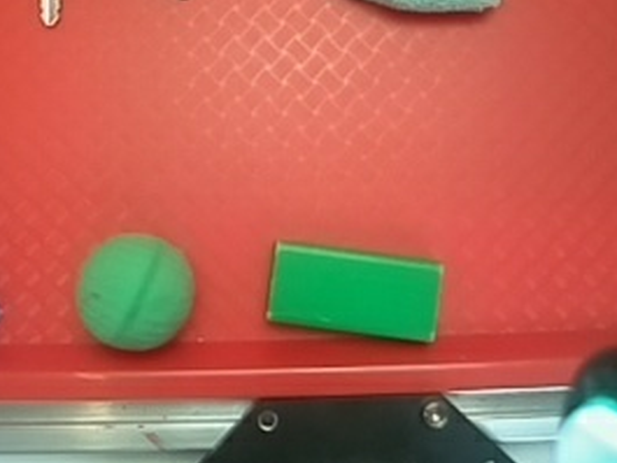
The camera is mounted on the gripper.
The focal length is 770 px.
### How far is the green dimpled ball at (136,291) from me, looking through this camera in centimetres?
25.9 centimeters

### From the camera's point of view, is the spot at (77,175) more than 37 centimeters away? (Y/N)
N

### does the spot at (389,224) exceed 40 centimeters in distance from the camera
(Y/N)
N

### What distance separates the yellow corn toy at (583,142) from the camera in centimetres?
no yellow corn toy in this image

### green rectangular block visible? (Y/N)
Y

